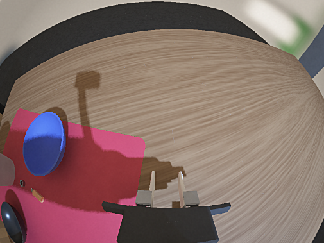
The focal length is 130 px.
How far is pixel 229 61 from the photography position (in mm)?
289

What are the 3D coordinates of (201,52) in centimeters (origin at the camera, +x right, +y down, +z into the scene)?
(10.3, -18.1, 28.9)

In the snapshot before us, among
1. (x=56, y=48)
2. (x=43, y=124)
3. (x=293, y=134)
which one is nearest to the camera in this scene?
(x=43, y=124)

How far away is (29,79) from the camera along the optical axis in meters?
0.219

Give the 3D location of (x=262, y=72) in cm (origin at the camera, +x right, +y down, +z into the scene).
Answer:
(33.1, -16.3, 30.1)

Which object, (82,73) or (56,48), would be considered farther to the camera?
(56,48)

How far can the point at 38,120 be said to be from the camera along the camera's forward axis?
0.468 ft

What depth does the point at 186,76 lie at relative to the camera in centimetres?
24.1

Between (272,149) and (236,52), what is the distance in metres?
0.316

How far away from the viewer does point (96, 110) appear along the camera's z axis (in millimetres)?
192

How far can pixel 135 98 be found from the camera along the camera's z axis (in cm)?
20.8

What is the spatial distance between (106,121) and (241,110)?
249 millimetres

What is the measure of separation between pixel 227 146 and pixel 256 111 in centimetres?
12.6

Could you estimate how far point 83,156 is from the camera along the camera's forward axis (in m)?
0.157

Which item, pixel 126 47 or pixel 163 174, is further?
pixel 126 47

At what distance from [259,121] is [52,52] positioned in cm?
260.5

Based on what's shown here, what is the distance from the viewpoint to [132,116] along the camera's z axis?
7.60 inches
